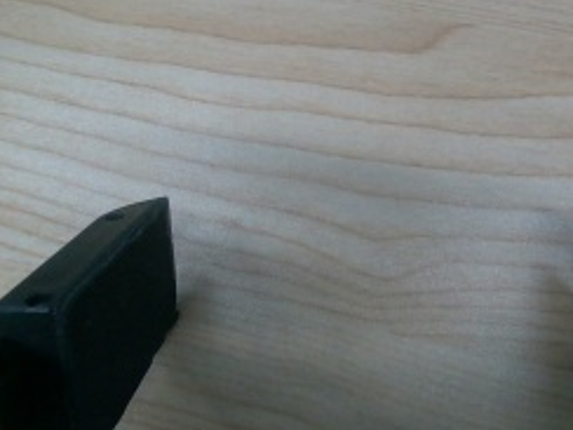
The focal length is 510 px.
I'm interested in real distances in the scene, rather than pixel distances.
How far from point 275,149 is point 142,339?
0.182 ft

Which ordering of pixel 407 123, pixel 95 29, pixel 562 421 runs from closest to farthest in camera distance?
pixel 562 421 → pixel 407 123 → pixel 95 29

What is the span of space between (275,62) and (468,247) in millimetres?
67

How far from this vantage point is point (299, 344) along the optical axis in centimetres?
9.9

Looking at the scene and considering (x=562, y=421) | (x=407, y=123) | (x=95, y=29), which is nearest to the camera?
(x=562, y=421)

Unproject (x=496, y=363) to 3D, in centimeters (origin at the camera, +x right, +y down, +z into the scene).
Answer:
(4.0, 2.8, 9.4)

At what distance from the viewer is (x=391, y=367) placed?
95 millimetres

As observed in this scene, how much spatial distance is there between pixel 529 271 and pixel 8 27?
14.7 centimetres

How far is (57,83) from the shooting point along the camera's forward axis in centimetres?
13.3

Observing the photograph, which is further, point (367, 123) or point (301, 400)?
point (367, 123)

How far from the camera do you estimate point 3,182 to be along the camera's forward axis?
0.121 meters

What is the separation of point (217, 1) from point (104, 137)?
5.1 centimetres

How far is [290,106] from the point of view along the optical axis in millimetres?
125

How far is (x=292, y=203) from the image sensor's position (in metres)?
0.113

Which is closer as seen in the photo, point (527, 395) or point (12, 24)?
point (527, 395)

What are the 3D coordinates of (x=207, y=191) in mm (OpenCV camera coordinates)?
(-17, -5, 116)

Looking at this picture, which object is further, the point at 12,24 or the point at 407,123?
the point at 12,24

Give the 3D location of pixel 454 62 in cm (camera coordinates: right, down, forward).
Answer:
(4.3, -3.9, 12.7)

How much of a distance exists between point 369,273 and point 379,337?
1.3 cm

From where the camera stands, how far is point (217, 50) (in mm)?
135

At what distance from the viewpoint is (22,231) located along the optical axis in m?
0.115

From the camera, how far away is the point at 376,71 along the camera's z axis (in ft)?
0.419
